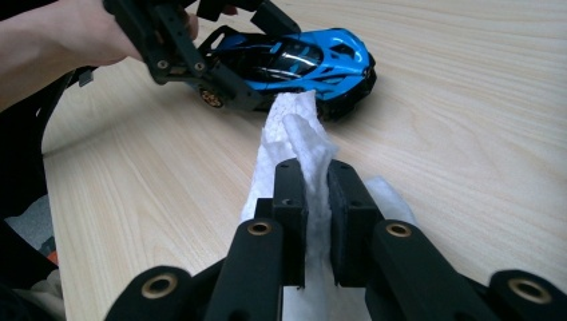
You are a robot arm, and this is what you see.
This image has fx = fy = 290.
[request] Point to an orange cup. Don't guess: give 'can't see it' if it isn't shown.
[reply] can't see it
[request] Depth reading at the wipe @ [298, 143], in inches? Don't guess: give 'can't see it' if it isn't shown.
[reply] about 4.5 inches
